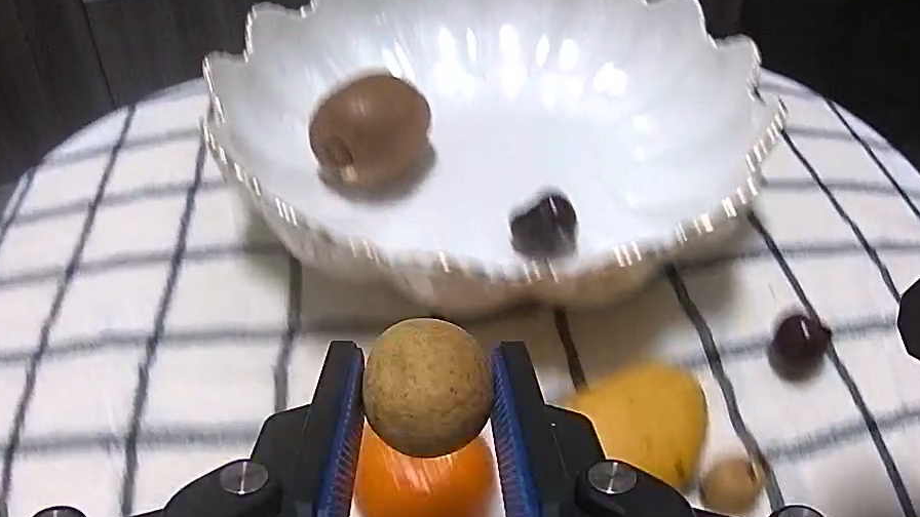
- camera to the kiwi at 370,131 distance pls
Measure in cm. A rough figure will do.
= 30
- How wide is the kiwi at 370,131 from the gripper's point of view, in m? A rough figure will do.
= 0.06
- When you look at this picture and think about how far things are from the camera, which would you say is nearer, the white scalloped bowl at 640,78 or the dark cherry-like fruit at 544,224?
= dark cherry-like fruit
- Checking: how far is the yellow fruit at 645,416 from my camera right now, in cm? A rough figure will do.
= 19
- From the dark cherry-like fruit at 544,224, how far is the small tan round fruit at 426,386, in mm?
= 172
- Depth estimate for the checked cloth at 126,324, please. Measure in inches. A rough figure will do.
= 11
